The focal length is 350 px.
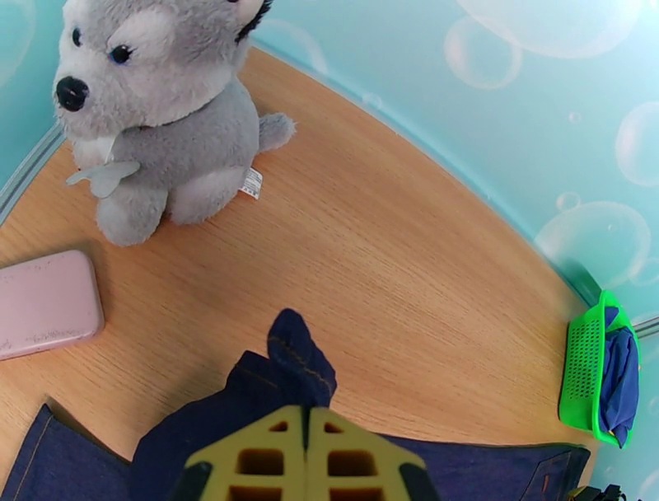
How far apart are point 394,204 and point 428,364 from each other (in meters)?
0.18

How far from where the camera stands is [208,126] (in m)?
0.20

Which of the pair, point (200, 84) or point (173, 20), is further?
point (200, 84)

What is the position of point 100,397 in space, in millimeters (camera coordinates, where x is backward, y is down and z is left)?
(-212, 112, 163)

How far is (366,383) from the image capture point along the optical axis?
0.993ft

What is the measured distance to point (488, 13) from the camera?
274 mm

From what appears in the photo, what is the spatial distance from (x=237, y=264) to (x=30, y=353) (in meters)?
0.20

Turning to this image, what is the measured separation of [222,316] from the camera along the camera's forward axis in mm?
274

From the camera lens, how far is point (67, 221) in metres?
0.24

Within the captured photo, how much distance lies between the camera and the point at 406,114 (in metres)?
0.45

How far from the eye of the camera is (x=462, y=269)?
401 millimetres

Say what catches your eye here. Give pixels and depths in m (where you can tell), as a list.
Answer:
- hem (291,362)
- pink case (44,306): 0.191 m
- grey plush husky (157,124): 0.163 m

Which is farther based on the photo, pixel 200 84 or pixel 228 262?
pixel 228 262

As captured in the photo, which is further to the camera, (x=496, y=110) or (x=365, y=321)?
(x=496, y=110)

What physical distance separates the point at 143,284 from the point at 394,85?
39.1cm

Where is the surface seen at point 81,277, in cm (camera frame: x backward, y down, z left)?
(-21.1, 1.7, 16.8)

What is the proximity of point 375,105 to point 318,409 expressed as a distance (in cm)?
45.9

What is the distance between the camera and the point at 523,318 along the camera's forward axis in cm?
42.8
